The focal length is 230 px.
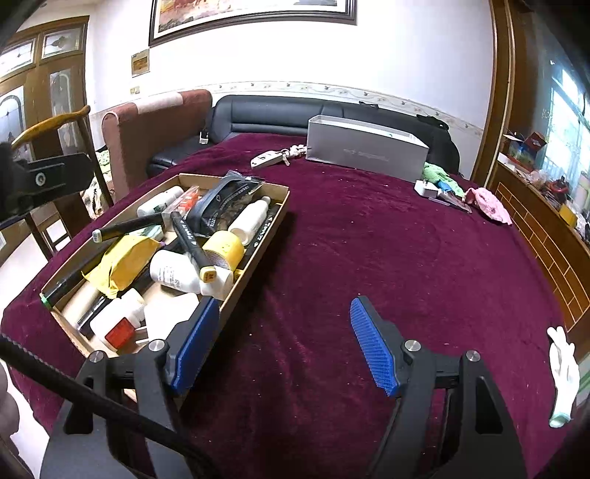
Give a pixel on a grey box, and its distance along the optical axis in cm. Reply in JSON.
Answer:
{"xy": [364, 149], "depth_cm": 45.9}

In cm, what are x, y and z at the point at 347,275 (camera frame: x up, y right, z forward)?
(-3.7, 7.1, 24.4)

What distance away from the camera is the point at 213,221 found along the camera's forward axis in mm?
256

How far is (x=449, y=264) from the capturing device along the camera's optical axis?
10.32 inches

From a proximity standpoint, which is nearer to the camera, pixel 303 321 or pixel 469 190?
pixel 303 321

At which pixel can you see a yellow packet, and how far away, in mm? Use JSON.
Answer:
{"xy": [122, 259], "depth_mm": 174}

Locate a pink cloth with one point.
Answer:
(486, 205)

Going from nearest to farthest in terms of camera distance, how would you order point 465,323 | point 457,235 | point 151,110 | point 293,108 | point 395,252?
point 465,323 < point 395,252 < point 457,235 < point 151,110 < point 293,108

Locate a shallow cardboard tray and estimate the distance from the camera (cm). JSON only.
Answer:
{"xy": [240, 282], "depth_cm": 19.1}

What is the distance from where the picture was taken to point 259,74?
1.419 m

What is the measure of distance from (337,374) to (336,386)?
0.010 metres

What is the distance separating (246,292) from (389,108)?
5.702ft

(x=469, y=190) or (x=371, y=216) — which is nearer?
(x=371, y=216)

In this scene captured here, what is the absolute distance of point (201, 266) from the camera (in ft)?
0.560

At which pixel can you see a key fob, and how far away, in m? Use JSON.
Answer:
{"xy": [266, 158], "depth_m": 0.477}

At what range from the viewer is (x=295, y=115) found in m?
1.345

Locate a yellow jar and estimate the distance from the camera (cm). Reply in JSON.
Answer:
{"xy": [223, 251], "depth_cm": 20.4}

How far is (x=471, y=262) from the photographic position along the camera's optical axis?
26.4 cm

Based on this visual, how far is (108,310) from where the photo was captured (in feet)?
0.463

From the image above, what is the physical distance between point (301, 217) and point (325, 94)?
1.548 metres

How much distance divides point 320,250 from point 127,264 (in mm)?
216

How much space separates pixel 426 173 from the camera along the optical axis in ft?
1.680

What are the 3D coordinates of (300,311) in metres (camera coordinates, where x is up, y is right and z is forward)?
(-0.064, 0.016, 0.204)
